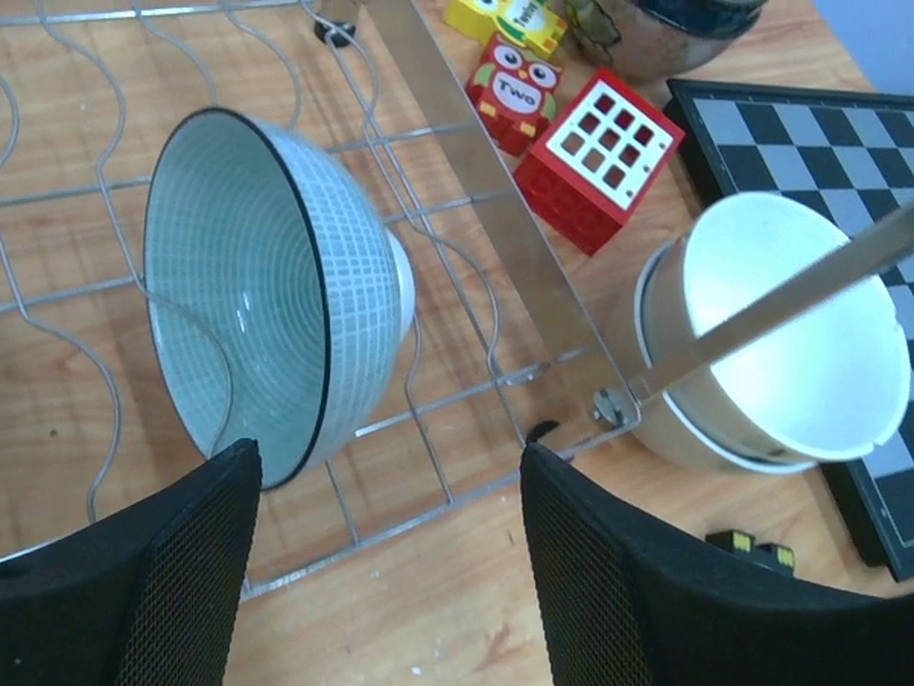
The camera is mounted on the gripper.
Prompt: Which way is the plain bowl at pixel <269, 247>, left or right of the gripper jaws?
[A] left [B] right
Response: A

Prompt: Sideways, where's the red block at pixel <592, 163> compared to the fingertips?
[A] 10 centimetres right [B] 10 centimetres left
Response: A

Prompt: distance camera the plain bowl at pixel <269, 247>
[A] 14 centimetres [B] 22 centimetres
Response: B

